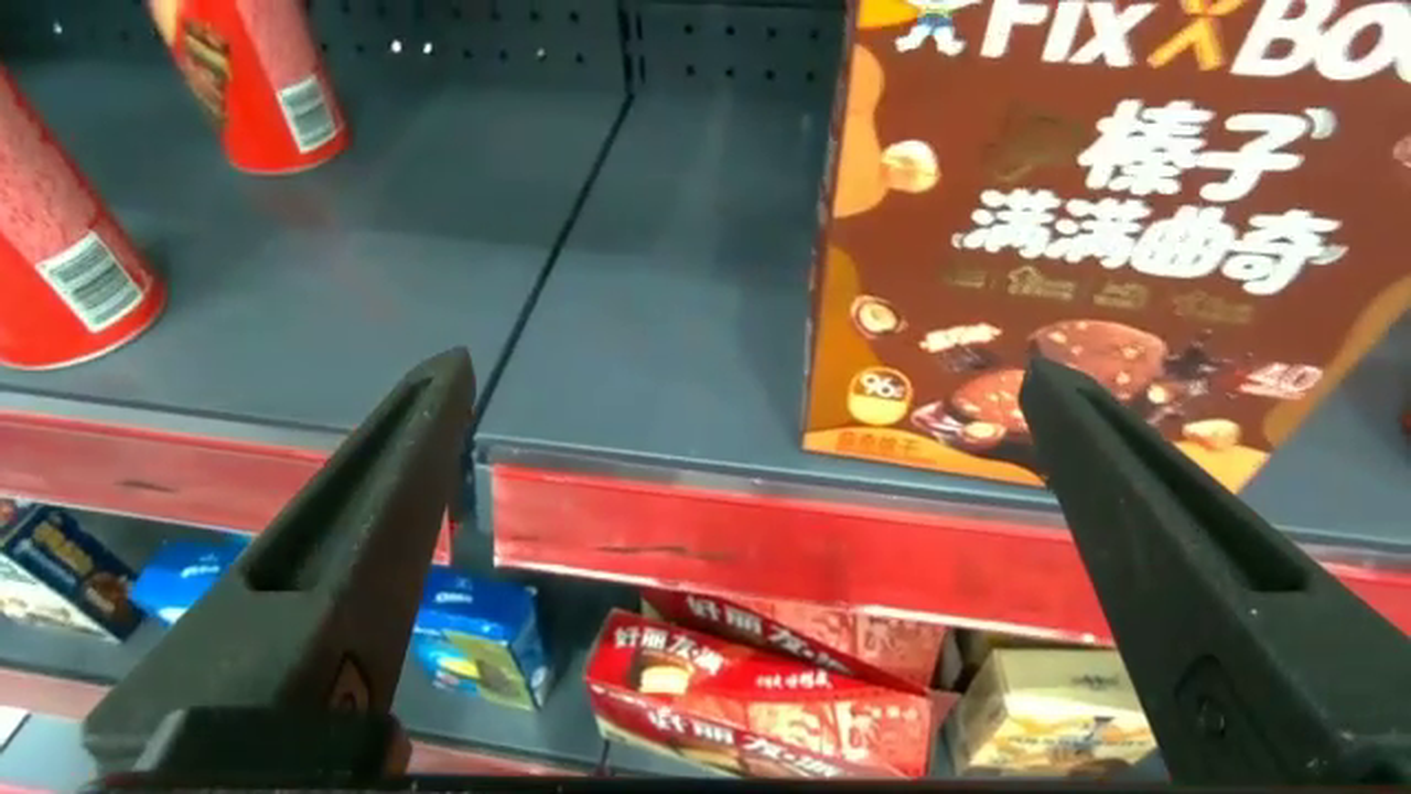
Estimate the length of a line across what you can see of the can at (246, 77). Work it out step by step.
True size ≈ 6.5 cm
Edges: (196, 96), (316, 52)
Size in pixels = √((316 − 196)² + (96 − 52)²) = 128 px
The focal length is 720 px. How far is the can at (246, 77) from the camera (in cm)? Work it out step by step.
Depth = focal length × true size ÷ size in pixels = 720 × 6.5 ÷ 128 = 36.6 cm
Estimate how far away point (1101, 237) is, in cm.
17.1
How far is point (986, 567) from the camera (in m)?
0.242
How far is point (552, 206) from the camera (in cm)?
36.8
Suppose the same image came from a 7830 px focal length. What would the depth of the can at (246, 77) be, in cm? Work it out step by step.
Depth = focal length × true size ÷ size in pixels = 7830 × 6.5 ÷ 128 = 397.6 cm
